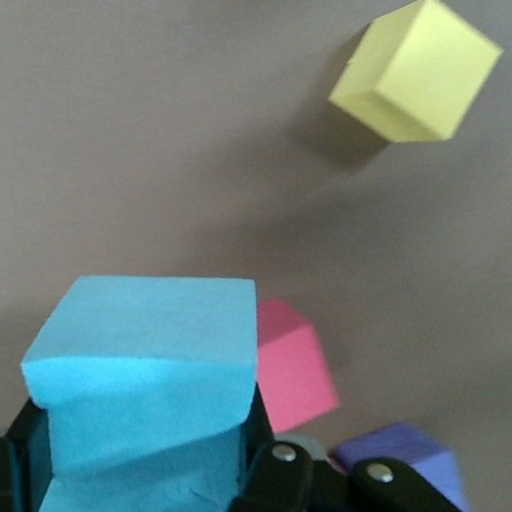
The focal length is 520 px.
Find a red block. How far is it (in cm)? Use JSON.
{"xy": [294, 379], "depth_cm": 31.5}
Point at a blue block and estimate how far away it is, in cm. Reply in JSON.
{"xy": [140, 366], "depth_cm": 12.9}
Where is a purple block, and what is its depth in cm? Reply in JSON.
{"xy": [401, 441], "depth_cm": 37.3}
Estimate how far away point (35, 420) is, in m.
0.131
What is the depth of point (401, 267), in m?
0.385
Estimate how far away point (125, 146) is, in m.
0.333
